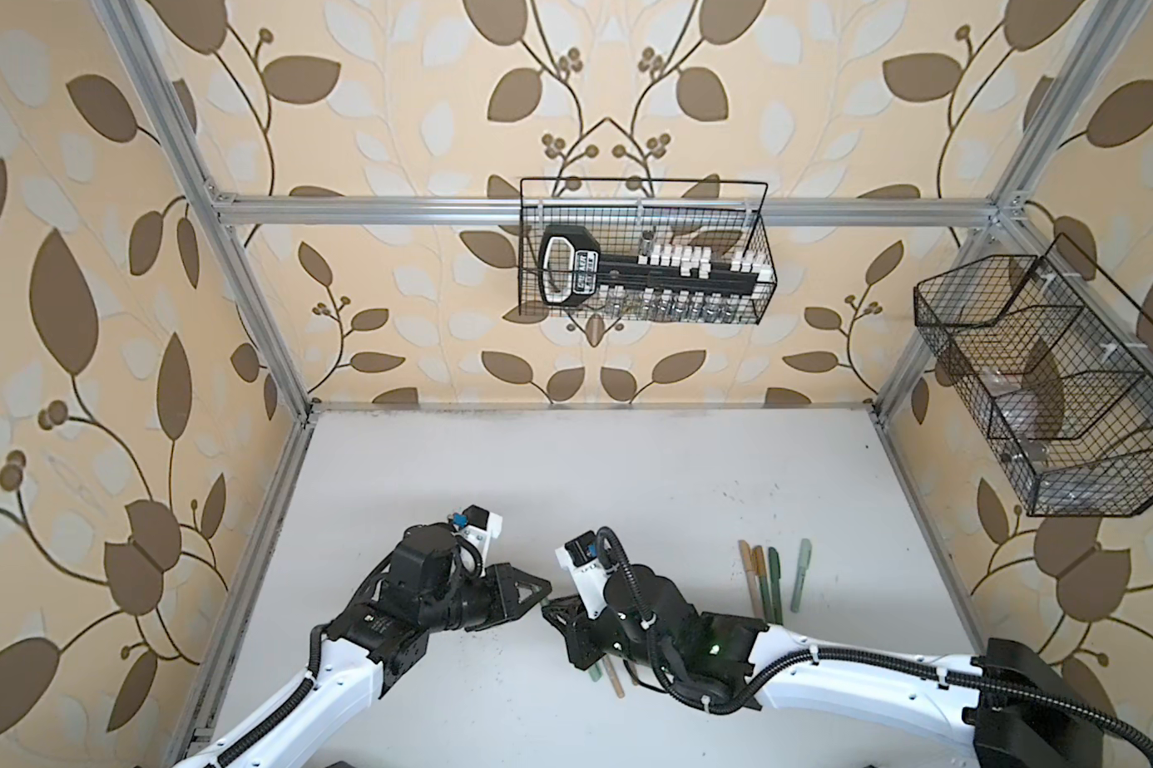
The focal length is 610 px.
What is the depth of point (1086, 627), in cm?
79.4
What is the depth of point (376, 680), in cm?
56.8
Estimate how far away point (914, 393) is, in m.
1.196
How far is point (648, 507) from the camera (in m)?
1.099
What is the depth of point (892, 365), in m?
1.185
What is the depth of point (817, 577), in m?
0.991
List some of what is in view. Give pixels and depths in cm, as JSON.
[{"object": "side wire basket", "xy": [1089, 411], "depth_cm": 74.3}]
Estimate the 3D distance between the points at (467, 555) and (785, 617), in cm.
52.1
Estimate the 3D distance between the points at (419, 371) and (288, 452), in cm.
31.8
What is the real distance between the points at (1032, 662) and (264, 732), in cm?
58.2
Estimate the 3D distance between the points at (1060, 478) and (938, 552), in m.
0.474
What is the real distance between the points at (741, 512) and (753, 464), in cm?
10.0
